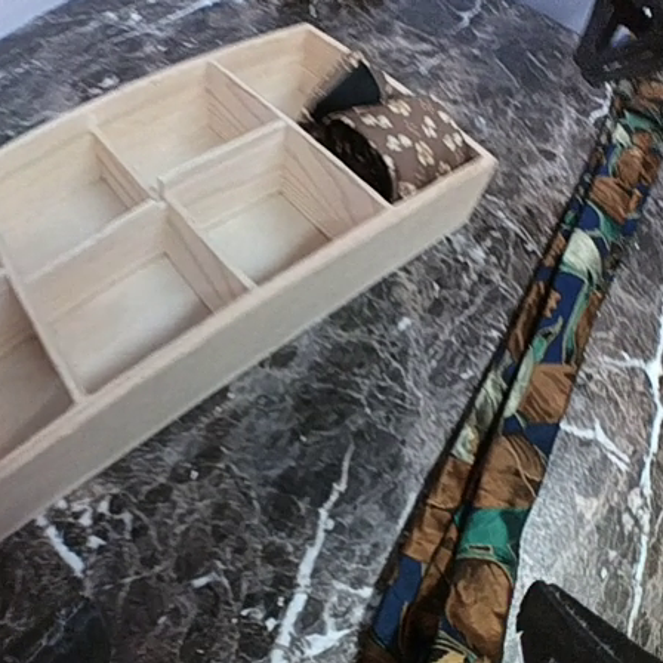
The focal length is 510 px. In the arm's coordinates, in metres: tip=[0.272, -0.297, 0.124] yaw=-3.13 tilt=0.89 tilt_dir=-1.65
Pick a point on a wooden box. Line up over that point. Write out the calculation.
Wooden box: pixel (82, 284)
Spot straight below the gripper: (284, 611)
Error right in the picture ≈ -0.099 m
Error up in the picture ≈ 0.140 m
Picture right, in the arm's axes = (cos(yaw), sin(yaw)) = (cos(-3.13), sin(-3.13)) = (-1.000, -0.012)
Picture up, in the arm's axes = (-sin(yaw), cos(yaw)) = (0.012, -1.000)
Move = error right × picture right + error up × picture up = -0.099 × (-1.000, -0.012) + 0.140 × (0.012, -1.000) = (0.101, -0.139) m
Target = tip + move = (0.272, -0.297) + (0.101, -0.139) = (0.373, -0.436) m
Distance to move = √(0.101² + (-0.139)²) = 0.172 m
Lined up before moving (within 0.02 m)? 0.172 ≥ 0.02, so no
